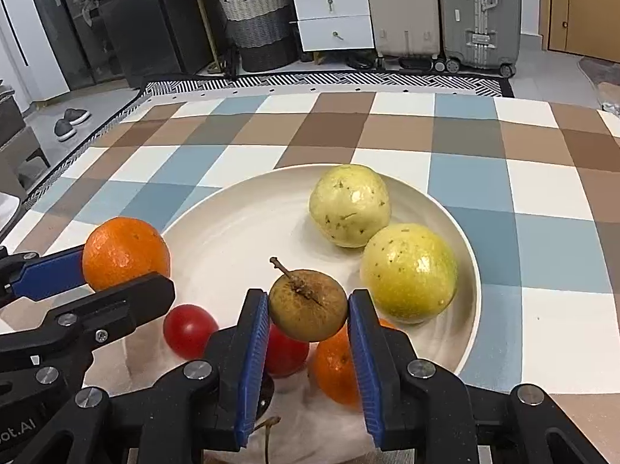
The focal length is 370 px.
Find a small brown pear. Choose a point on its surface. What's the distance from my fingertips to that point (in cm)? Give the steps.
Where the fingertips would meet: pixel (310, 313), depth ≈ 12.9 cm
Small brown pear: pixel (307, 304), depth ≈ 11.8 cm
Forward = object depth - fingertip depth = 11.8 - 12.9 = -1.1 cm
Right of the fingertips ≈ -0.1 cm
Down from the fingertips ≈ -0.6 cm
Distance = √(forward² + right² + down²) = √((-1.1)² + (-0.1)² + (-0.6)²) = 1.3 cm
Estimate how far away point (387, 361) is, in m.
0.083
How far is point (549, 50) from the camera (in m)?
1.710
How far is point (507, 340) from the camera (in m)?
0.179
